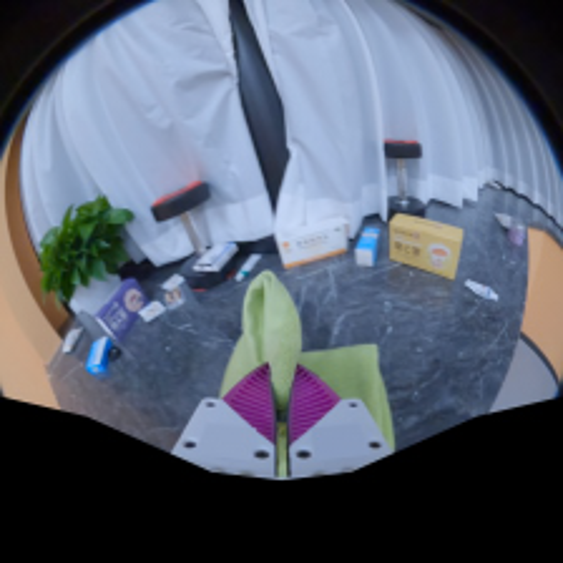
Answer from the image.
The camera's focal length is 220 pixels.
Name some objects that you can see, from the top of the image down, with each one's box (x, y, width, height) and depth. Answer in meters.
yellow box: [390, 214, 72, 65], 0.397 m
white orange box: [276, 219, 73, 50], 0.530 m
blue white box: [354, 226, 26, 40], 0.470 m
blue white box: [194, 241, 45, 30], 0.534 m
white tube: [236, 254, 25, 28], 0.622 m
purple box: [96, 279, 52, 60], 0.483 m

